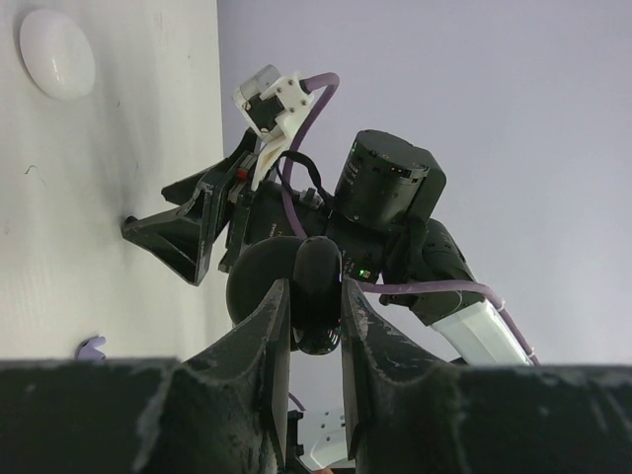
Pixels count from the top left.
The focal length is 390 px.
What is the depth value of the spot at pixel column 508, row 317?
That's 37.3 cm.
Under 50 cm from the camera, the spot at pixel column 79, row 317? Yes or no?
Yes.
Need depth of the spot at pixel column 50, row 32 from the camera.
Its depth is about 21.1 cm.
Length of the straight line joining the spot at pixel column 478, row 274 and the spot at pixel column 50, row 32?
Somewhere around 79.8 cm.
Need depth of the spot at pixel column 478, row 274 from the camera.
Close to 81.7 cm.
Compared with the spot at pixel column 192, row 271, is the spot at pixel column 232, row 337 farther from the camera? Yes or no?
No.
